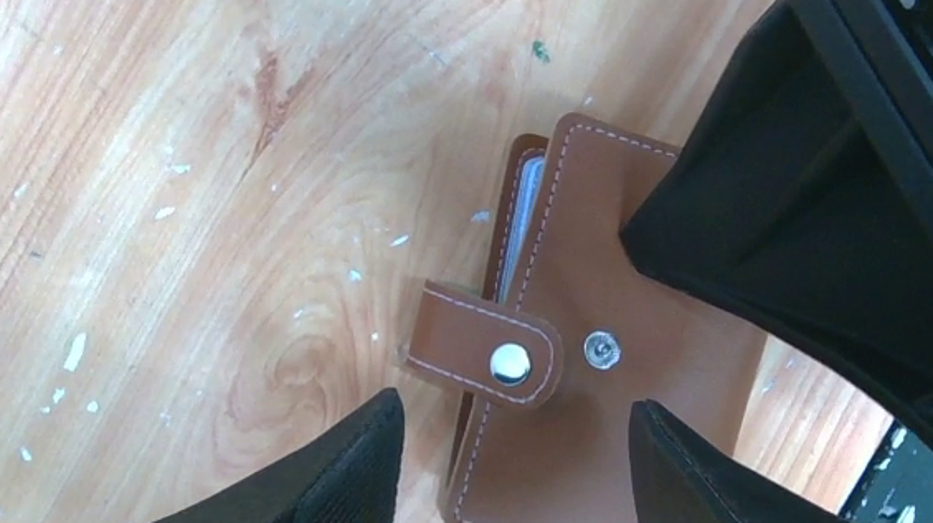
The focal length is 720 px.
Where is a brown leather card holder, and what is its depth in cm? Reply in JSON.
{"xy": [577, 339], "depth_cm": 16.9}
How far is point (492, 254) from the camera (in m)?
0.176
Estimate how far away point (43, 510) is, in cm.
16.6
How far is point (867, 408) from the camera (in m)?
0.221
